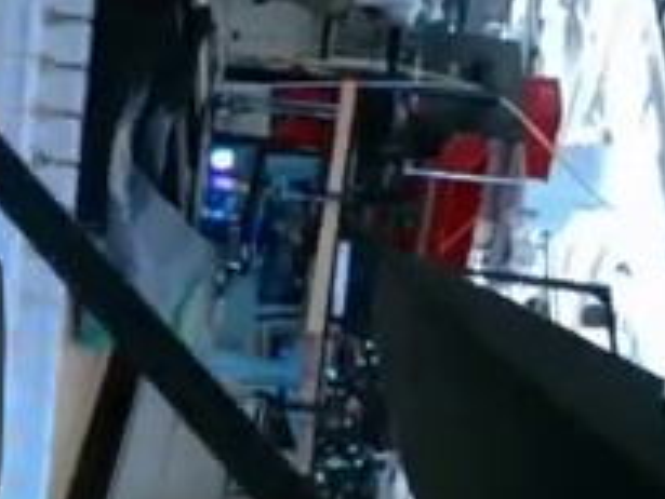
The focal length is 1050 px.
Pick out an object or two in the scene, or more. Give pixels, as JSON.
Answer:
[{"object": "thin black strap", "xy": [76, 260]}]

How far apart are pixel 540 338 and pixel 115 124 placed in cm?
37.6

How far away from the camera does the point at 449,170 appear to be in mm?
3685

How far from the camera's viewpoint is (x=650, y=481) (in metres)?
0.070

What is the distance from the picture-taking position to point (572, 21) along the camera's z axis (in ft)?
13.934

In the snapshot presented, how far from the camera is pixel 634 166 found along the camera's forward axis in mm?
4180

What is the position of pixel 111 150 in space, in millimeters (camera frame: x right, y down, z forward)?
(-96, -43, 449)

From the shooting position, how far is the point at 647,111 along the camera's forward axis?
418.7cm

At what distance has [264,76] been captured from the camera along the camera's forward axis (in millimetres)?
3872

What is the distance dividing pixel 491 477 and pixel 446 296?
0.016 m

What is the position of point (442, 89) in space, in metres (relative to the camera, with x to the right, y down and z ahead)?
(0.359, -0.554, 3.717)

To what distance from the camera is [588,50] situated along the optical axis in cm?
424.2

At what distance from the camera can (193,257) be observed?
0.572 m
